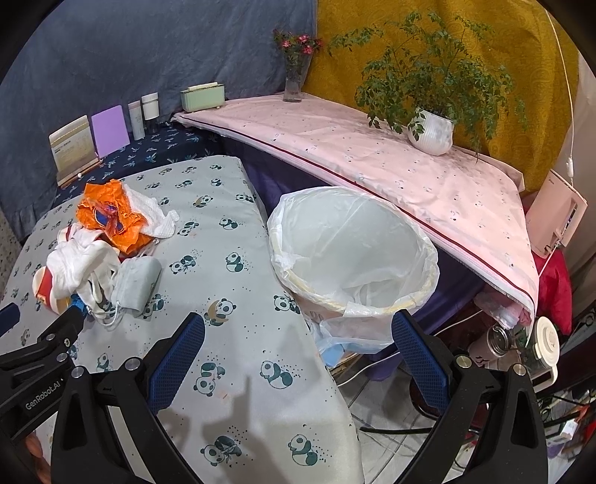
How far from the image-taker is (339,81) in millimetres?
945

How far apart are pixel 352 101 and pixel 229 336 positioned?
1194 millimetres

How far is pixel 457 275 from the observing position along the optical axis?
504 millimetres

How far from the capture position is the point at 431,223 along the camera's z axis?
342 millimetres

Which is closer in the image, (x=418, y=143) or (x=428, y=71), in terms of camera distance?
(x=428, y=71)

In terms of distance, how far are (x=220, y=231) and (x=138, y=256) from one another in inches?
5.18

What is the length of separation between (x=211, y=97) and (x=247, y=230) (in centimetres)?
85.4

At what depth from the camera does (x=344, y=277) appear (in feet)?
1.713

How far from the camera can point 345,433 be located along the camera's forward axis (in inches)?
6.30

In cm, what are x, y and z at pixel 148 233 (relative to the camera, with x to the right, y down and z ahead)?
(-22.1, -2.5, 28.4)

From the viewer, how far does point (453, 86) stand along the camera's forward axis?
0.415 meters

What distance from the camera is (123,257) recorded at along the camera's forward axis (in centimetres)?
24.9

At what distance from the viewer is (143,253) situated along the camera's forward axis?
0.925 feet

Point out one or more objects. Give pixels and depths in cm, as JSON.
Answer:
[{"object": "pink-covered ledge", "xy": [373, 149], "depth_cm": 55.2}, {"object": "potted plant", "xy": [428, 130], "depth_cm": 55.5}, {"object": "floor", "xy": [396, 397], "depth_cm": 78.8}, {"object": "white bag", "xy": [354, 257], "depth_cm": 48.5}]

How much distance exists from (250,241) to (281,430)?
0.241 metres

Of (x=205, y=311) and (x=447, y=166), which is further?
(x=447, y=166)

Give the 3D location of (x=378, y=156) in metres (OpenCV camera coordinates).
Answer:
(0.196, -0.235, 0.520)

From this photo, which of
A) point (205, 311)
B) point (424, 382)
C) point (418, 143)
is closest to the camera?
point (424, 382)
